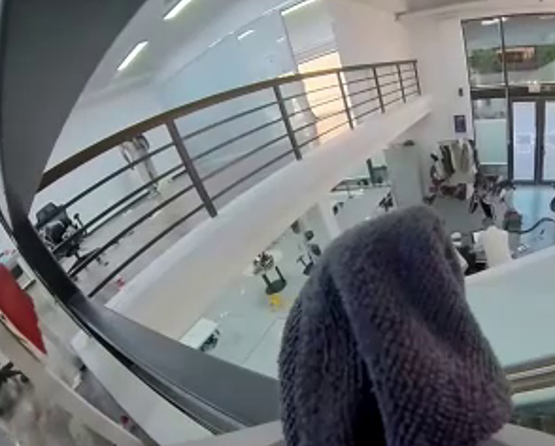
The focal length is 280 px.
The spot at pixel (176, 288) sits 190 centimeters from the camera.
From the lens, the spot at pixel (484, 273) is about 146 centimeters away.
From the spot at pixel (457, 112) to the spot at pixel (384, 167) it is 242 centimeters.
